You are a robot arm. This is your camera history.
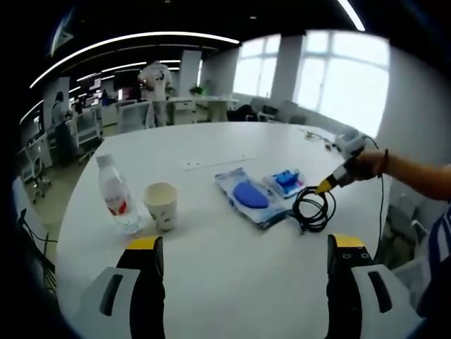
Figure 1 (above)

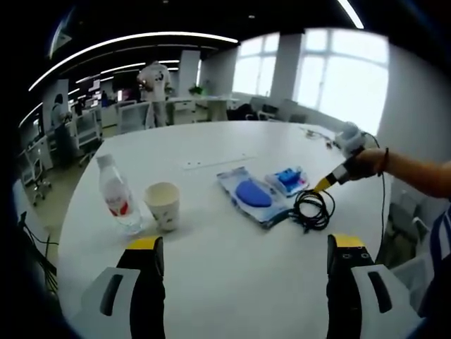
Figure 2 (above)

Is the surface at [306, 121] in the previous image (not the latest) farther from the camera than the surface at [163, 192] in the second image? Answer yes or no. yes
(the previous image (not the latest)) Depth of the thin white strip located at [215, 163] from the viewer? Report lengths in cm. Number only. 53.2
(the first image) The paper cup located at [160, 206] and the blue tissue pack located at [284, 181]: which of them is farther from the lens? blue tissue pack
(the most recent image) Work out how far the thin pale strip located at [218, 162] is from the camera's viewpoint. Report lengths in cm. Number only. 53.0
